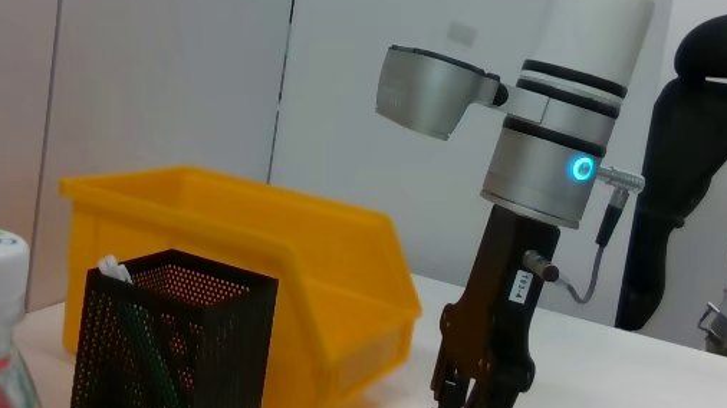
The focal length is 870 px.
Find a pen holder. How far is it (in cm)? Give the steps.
Location: (176, 341)
Edge pixels: (77, 350), (263, 374)
Size in the image = √((263 - 77)² + (374 - 350)²) = 188 px
Physical size ≈ 9.6 cm
Depth = focal length · physical size / size in the image = 870 · 9.6 / 188 = 44.4 cm
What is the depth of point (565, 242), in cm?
93.9
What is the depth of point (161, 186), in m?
0.67
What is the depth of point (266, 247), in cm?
50.6
